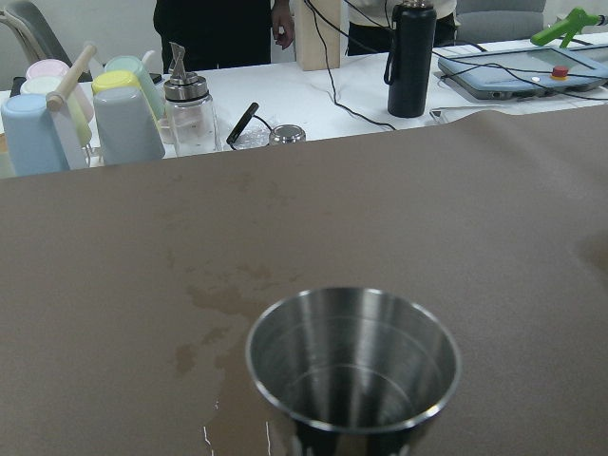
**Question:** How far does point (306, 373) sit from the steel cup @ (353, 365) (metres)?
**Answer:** 0.023

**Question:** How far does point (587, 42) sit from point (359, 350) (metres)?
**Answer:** 1.313

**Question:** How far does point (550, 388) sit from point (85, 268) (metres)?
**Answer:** 0.342

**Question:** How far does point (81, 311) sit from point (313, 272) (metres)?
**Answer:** 0.172

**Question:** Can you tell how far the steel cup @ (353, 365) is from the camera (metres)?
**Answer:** 0.207

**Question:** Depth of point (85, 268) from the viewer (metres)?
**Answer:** 0.357

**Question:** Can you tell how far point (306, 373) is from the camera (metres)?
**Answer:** 0.206

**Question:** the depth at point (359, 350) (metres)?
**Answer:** 0.206

